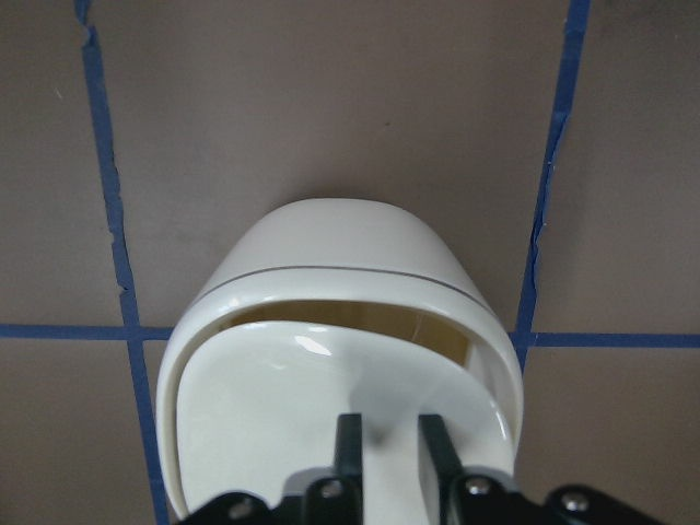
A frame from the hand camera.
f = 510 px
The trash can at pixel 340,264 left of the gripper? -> yes
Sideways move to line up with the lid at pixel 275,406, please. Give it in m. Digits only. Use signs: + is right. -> -0.037
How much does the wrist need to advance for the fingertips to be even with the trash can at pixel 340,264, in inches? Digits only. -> 0.6
